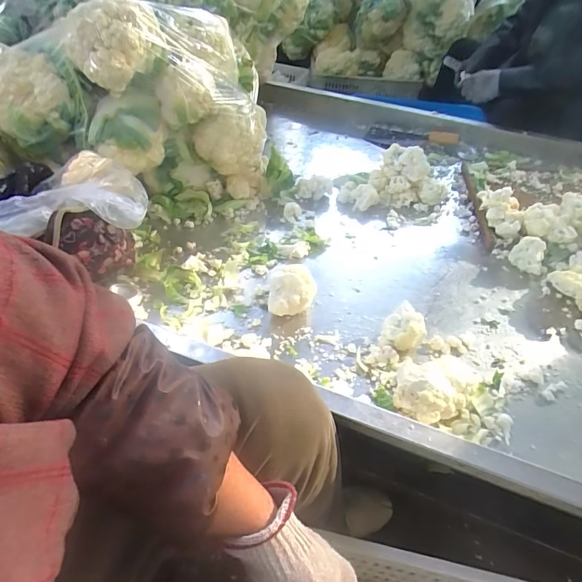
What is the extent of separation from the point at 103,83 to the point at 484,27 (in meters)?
1.129

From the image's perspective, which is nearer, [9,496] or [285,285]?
[9,496]

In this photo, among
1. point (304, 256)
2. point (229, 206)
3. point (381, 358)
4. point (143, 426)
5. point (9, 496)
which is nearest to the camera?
point (9, 496)

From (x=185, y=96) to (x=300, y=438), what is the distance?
59.8 centimetres

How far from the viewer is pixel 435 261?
80.7 centimetres

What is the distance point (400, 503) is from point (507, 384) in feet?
1.098

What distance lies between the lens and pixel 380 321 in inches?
26.89

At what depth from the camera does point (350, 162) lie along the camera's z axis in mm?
985

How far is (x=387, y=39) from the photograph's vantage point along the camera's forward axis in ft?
3.909

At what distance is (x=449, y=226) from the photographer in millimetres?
893

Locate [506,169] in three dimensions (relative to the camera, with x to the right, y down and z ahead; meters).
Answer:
(0.522, -0.294, 0.949)

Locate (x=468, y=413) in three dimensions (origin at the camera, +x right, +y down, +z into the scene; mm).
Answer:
(250, 172, 554)

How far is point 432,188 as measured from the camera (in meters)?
0.902

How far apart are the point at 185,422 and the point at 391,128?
0.994m

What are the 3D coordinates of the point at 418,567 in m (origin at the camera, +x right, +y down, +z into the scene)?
(0.161, 0.351, 0.499)

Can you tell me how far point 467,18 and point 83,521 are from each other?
4.541 ft

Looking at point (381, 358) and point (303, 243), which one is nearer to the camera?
point (381, 358)

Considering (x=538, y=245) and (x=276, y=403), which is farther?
(x=538, y=245)

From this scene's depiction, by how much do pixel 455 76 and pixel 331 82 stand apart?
0.441 m

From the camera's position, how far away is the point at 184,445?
314 millimetres

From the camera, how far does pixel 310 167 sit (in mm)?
1044

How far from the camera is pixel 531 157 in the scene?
3.123ft

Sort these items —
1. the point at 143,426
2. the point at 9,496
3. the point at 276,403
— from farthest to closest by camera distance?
the point at 276,403, the point at 143,426, the point at 9,496
